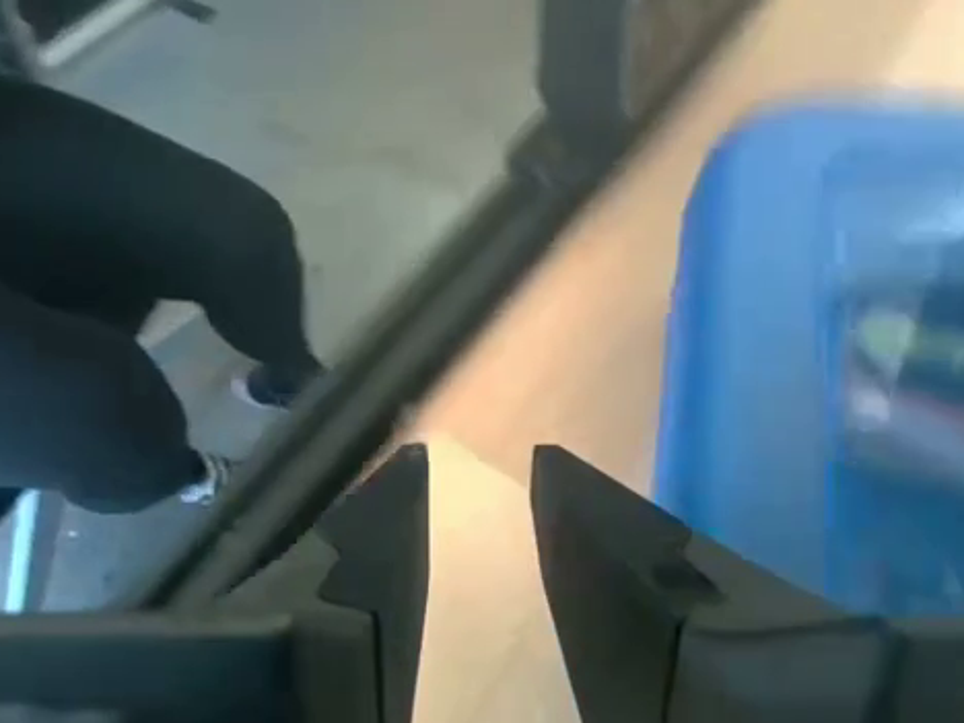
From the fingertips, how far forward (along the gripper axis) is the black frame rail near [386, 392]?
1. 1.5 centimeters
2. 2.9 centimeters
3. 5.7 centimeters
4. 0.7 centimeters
3
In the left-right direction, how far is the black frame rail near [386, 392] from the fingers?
2.0 centimeters left.
